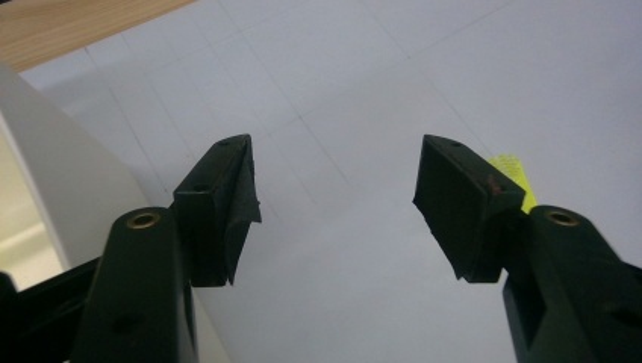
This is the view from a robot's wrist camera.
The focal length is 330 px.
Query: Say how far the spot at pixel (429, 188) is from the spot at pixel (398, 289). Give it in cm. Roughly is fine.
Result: 16 centimetres
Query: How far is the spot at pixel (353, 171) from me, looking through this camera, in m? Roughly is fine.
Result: 0.26 metres
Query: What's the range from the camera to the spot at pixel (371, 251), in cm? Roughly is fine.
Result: 25 centimetres
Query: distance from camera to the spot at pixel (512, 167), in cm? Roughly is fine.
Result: 23 centimetres
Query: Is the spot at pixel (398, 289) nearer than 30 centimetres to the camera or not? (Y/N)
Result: Y
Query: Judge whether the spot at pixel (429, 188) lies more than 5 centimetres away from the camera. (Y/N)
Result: Y
